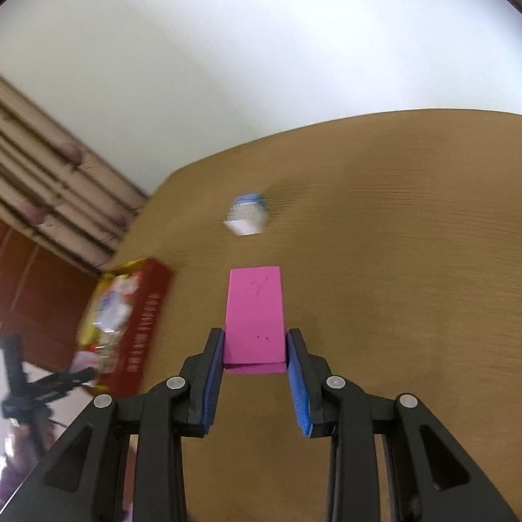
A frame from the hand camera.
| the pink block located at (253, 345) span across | 28mm |
